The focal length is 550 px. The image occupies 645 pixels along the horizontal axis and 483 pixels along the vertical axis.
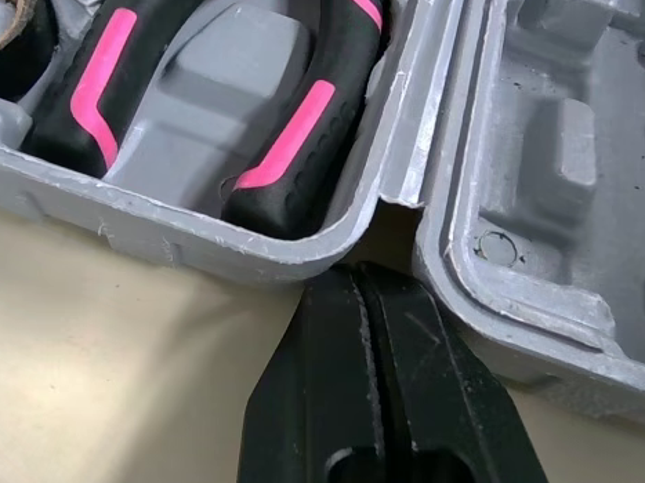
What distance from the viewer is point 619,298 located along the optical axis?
10.5 centimetres

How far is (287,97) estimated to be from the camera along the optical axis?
0.102 meters

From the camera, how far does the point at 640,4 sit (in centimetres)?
14.6

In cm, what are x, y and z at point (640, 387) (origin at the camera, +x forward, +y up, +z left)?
(7.8, -2.1, -4.5)

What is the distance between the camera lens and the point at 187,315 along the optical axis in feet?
0.293

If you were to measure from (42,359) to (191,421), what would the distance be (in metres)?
0.025

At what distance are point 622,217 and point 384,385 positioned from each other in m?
0.076

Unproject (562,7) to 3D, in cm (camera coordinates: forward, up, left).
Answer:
(13.3, 5.7, -5.9)

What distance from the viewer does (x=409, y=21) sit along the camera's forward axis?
0.362 ft

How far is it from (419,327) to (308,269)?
0.019m

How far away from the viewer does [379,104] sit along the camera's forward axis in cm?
9.7

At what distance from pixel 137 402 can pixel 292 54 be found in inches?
2.73

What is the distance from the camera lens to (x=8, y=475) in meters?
0.077

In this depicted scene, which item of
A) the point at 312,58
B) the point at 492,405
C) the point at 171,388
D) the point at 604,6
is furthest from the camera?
the point at 604,6

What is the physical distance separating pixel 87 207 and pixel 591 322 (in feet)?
0.258

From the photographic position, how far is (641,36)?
0.464 ft

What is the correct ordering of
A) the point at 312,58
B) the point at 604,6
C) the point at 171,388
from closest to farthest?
1. the point at 171,388
2. the point at 312,58
3. the point at 604,6

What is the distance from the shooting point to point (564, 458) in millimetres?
89

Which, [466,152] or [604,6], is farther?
[604,6]

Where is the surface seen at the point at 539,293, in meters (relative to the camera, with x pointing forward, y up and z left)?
(0.085, -0.008, -0.033)

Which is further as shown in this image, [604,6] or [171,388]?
[604,6]

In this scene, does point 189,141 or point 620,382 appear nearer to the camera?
point 620,382
